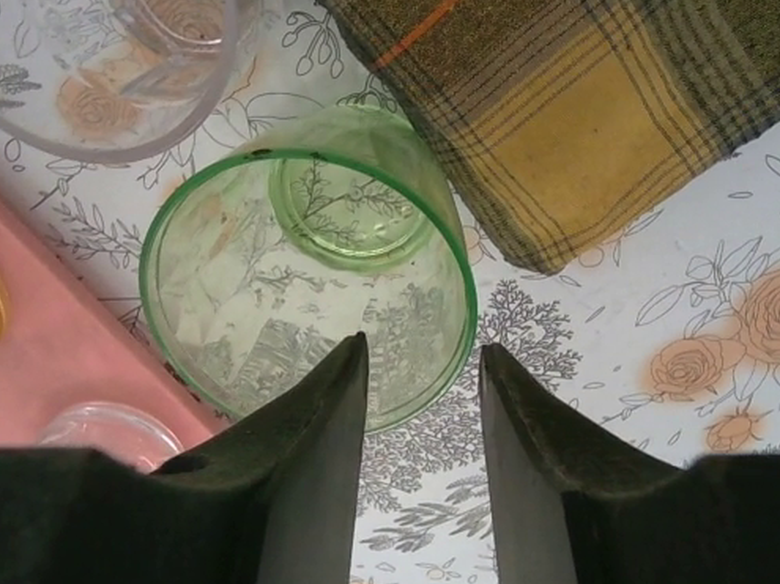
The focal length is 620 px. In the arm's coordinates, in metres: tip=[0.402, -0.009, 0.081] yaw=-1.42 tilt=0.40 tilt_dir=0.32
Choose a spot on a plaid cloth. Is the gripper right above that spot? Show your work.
Plaid cloth: pixel (582, 49)
Where the gripper would land: (438, 256)
Error right in the image ≈ 0.034 m
Error up in the image ≈ 0.067 m
Image right, in the arm's axes = (cos(yaw), sin(yaw)) = (cos(-1.42), sin(-1.42)) = (0.150, -0.989)
Image up, in the arm's axes = (-sin(yaw), cos(yaw)) = (0.989, 0.150)
Move = error right × image right + error up × image up = 0.034 × (0.150, -0.989) + 0.067 × (0.989, 0.150) = (0.071, -0.024) m
Goal = tip + move = (0.402, -0.009) + (0.071, -0.024) = (0.473, -0.033) m
Length of the move = √(0.071² + (-0.024)²) = 0.075 m
Lined up (within 0.02 m)? 0.075 ≥ 0.02, so no
